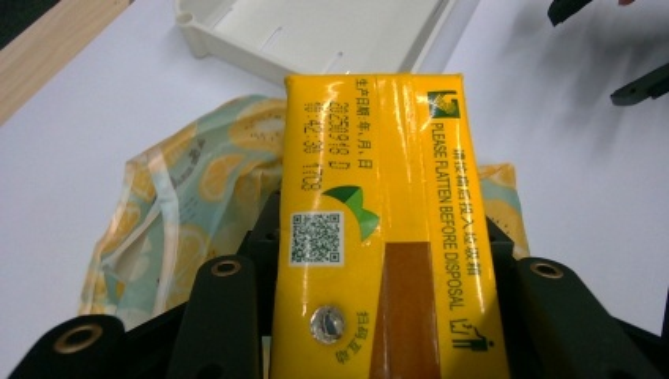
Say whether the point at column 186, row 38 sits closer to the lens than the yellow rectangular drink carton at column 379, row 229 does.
Nope.
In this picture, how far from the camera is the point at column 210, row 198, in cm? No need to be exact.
15 cm.
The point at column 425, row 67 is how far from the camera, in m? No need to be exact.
Roughly 0.30 m from the viewpoint.
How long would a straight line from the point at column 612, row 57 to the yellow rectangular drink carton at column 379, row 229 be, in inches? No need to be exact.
Approximately 14 in.
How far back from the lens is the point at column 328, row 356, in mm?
It's roughly 66 mm from the lens.
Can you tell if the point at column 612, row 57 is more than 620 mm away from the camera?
Nope.
